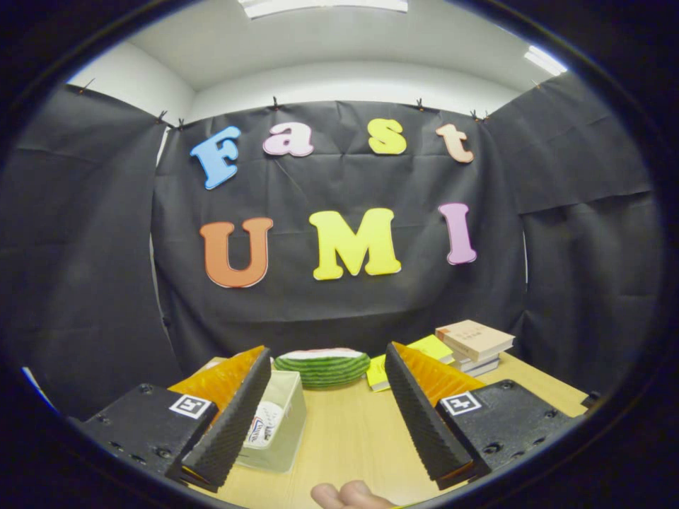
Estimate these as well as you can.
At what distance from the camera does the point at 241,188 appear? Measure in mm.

932 millimeters.

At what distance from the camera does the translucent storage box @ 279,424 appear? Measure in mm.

258 millimeters.

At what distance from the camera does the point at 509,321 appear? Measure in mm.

881 millimeters.

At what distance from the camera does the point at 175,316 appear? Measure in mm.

831 millimeters.

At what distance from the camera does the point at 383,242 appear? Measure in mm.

924 millimeters.

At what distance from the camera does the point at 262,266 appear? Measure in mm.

891 millimeters.

